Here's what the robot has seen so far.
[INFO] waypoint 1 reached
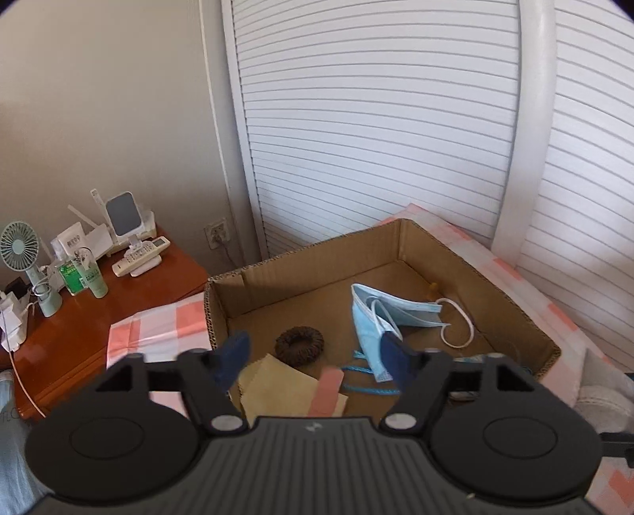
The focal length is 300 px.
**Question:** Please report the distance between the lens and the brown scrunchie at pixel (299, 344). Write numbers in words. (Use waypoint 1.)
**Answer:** Twenty-seven centimetres

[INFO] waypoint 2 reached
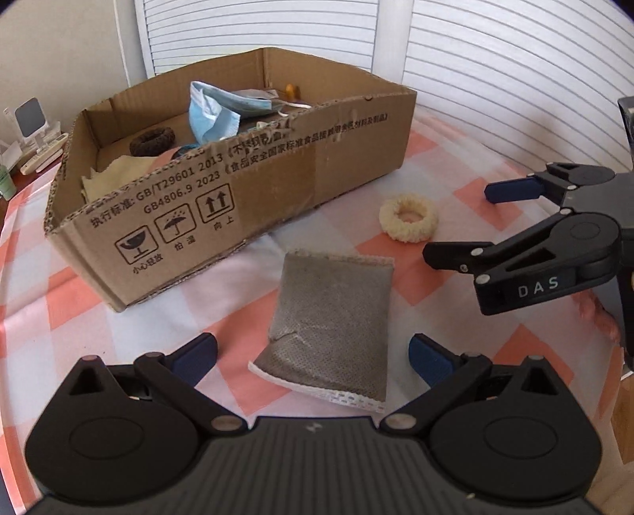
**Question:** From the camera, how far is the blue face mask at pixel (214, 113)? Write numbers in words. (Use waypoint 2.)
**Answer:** Twenty centimetres

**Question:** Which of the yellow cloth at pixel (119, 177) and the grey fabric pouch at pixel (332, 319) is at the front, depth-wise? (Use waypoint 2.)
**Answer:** The grey fabric pouch

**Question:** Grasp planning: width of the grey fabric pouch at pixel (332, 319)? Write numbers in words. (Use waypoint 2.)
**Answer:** Six centimetres

